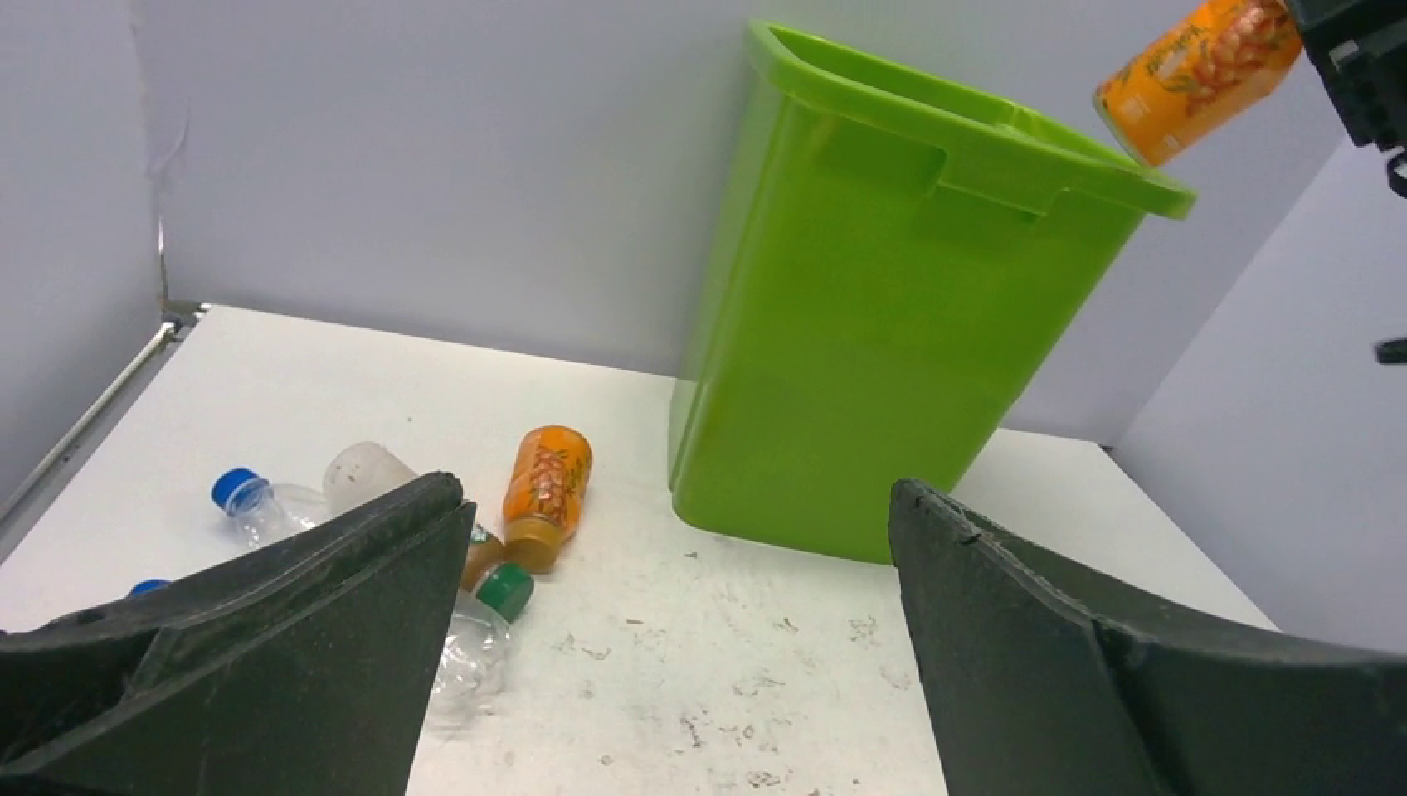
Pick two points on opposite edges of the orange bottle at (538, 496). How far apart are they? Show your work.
Real size: about 5.8 cm
Edge pixels: (508, 488), (581, 508)
Size in pixels = sqrt((581 - 508)^2 + (508 - 488)^2) = 76 px
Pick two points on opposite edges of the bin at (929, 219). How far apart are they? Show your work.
Real size: about 45.6 cm
Edge pixels: (825, 552), (978, 91)
Size in pixels = sqrt((978 - 825)^2 + (552 - 91)^2) = 486 px
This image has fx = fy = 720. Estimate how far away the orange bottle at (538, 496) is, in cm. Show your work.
Distance from the camera = focal length * real size / size in pixels = 720 * 5.8 / 76 = 54.9 cm
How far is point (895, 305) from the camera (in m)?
0.50
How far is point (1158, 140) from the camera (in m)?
0.41
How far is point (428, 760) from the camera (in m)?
0.41
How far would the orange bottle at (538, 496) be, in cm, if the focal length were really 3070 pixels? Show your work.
Distance from the camera = focal length * real size / size in pixels = 3070 * 5.8 / 76 = 234.3 cm
